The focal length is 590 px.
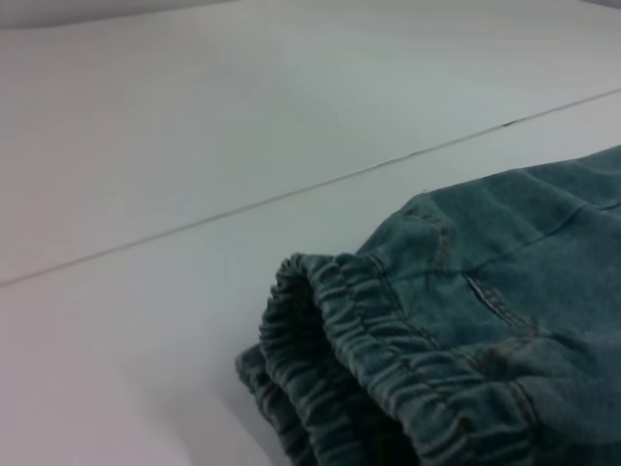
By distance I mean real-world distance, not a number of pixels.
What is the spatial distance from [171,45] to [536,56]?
1.419ft

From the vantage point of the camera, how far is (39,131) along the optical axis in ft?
1.669

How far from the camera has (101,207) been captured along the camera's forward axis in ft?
1.317

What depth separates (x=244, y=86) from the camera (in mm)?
603

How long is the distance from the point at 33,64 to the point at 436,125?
1.483ft

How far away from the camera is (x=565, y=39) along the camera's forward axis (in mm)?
745

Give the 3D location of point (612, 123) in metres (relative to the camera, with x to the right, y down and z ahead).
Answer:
(0.270, -0.098, 0.522)

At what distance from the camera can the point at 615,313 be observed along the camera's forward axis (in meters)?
0.299

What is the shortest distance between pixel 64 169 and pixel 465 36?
53.5 cm

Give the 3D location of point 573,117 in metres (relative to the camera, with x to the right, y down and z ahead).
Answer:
(0.241, -0.105, 0.533)

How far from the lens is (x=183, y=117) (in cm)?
53.3

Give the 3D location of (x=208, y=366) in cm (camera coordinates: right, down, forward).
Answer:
(-4.5, 6.2, 27.9)

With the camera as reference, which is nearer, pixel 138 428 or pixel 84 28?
pixel 138 428

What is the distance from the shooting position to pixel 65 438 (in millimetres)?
246

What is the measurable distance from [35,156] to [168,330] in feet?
0.802

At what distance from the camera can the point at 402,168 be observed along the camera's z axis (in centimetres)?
45.0

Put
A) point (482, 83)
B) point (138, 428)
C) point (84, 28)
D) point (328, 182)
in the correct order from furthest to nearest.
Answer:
1. point (84, 28)
2. point (482, 83)
3. point (328, 182)
4. point (138, 428)

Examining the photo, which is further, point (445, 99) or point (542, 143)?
point (445, 99)

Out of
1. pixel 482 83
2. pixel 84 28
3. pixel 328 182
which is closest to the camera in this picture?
pixel 328 182

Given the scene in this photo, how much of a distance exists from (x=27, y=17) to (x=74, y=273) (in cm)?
58.9

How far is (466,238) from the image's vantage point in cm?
33.8

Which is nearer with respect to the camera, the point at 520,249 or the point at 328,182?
the point at 520,249

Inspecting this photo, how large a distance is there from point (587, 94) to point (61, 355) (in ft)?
1.731
